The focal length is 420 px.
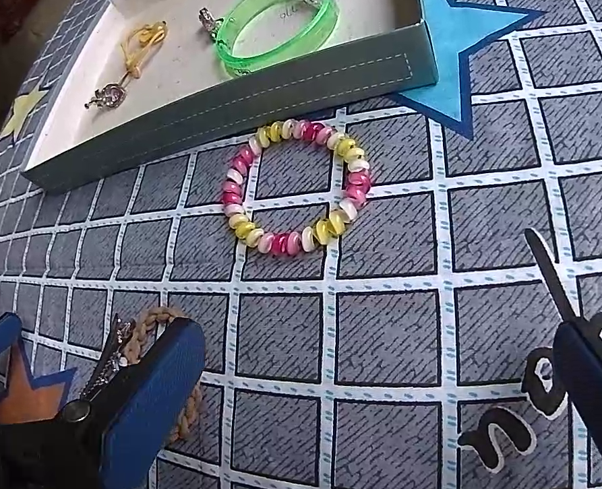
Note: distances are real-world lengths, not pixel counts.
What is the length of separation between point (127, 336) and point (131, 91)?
183 millimetres

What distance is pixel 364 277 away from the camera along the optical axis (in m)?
0.15

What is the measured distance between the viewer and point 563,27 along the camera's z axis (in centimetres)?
14.9

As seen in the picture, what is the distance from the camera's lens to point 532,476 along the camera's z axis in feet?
0.34

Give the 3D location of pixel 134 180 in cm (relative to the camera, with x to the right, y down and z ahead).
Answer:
(-10.4, -3.7, 24.0)

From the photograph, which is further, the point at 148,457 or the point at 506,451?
the point at 506,451

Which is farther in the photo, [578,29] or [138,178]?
[138,178]

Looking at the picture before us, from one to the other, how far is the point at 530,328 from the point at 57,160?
0.907 ft

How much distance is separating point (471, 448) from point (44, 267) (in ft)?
0.93

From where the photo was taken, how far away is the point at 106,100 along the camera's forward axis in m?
0.28

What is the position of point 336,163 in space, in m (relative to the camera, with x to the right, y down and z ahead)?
(0.015, -0.035, 0.178)

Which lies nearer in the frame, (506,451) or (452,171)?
(506,451)

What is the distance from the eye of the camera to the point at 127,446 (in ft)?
0.24

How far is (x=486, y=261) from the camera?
0.13 metres

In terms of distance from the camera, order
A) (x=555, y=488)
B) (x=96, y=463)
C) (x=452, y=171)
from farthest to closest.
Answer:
(x=452, y=171) > (x=555, y=488) > (x=96, y=463)

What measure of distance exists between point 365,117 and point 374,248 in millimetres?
63

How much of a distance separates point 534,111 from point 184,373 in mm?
159

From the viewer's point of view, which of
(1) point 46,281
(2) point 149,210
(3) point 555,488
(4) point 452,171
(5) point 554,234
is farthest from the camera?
(1) point 46,281

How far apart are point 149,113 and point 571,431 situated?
225 mm

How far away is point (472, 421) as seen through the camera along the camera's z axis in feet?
0.39

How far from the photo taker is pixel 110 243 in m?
0.23

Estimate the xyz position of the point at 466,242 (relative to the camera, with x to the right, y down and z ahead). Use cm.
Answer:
(5.9, 0.0, 14.1)

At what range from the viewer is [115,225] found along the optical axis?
0.23 m
